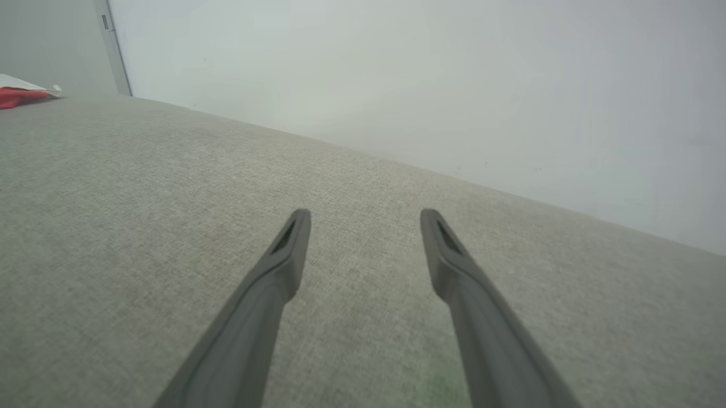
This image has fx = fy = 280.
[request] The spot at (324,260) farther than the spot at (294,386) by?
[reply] 52 millimetres
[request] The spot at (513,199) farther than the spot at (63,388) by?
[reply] 172 millimetres
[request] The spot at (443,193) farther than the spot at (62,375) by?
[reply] 155 millimetres
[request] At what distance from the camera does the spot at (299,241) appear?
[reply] 97 millimetres
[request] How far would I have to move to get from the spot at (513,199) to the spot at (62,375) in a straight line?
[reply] 298 millimetres
